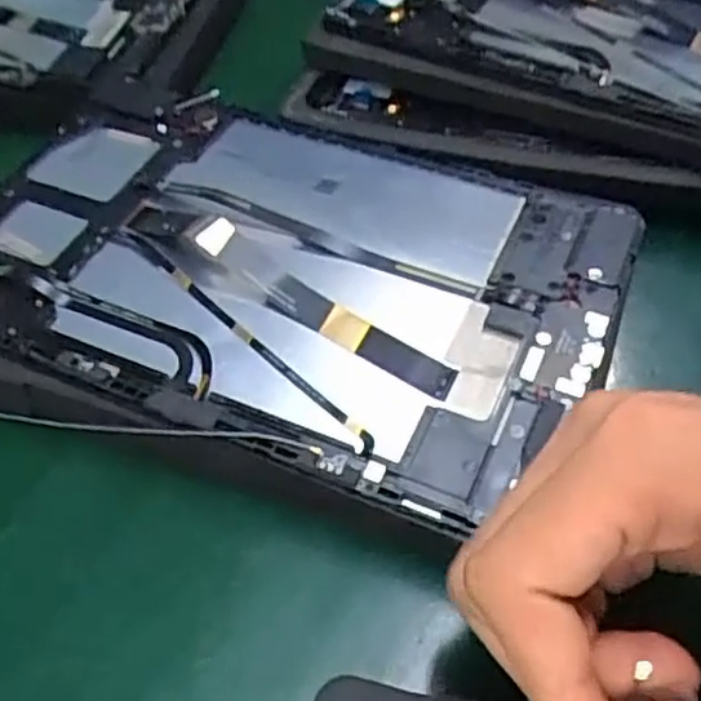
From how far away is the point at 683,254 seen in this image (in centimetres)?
33.4

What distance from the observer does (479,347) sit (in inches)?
11.08

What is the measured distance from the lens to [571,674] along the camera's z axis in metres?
0.176

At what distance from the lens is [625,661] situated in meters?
0.189

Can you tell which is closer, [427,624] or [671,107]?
[427,624]

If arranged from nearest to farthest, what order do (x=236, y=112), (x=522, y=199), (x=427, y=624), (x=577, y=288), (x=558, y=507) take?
(x=558, y=507) < (x=427, y=624) < (x=577, y=288) < (x=522, y=199) < (x=236, y=112)

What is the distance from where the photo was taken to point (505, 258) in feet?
0.990

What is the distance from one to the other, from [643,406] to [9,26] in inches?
15.05

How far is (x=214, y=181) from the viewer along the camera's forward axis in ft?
1.081

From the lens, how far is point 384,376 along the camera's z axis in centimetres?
27.7

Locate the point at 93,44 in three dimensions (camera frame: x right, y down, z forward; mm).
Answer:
(-129, -153, 419)

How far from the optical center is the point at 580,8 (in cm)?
37.2

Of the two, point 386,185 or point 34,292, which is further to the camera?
point 386,185

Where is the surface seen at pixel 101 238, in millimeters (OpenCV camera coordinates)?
(-94, -42, 316)

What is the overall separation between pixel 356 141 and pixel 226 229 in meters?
0.081

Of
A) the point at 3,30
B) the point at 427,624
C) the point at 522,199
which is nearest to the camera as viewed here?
the point at 427,624

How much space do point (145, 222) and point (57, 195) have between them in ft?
0.134

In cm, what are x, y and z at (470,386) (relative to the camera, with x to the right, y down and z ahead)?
(3.9, 1.2, 27.2)

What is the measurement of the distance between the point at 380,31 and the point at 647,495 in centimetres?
26.5

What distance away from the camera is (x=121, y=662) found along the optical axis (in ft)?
0.798

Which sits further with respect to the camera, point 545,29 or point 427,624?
point 545,29

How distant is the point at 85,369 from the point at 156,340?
25 millimetres

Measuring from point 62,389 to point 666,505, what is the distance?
0.191m
